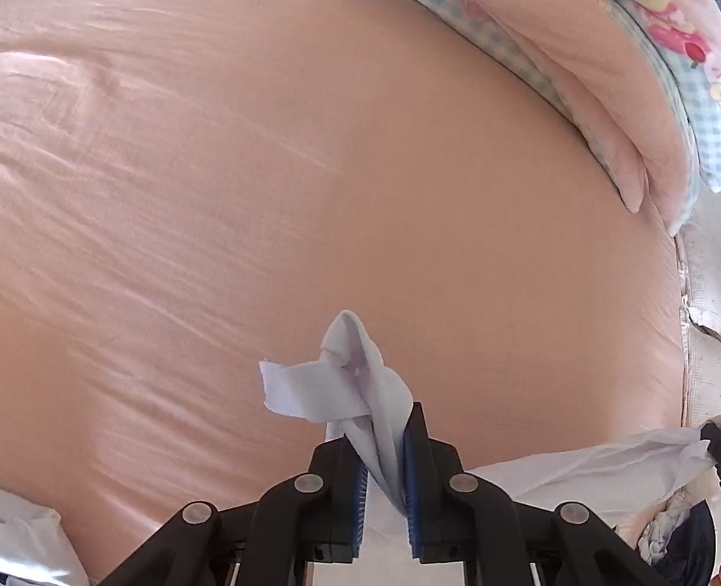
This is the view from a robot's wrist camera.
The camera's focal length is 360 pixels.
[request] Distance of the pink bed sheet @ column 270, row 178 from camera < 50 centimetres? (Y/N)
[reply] Y
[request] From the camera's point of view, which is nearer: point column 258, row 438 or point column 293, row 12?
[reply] Point column 258, row 438
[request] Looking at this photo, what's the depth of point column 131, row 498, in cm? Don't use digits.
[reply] Nineteen centimetres
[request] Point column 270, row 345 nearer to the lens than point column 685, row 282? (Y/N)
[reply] Y
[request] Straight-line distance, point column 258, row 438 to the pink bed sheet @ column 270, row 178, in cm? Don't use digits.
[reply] Twenty centimetres
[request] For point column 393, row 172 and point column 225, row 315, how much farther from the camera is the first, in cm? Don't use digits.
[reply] Eight centimetres
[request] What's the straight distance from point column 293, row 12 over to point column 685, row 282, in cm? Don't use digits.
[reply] Eighty-four centimetres
